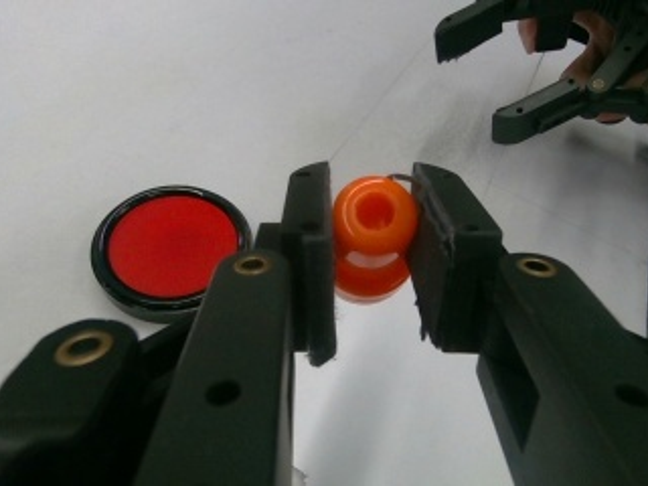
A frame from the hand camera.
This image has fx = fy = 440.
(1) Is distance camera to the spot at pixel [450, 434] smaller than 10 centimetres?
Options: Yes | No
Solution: No
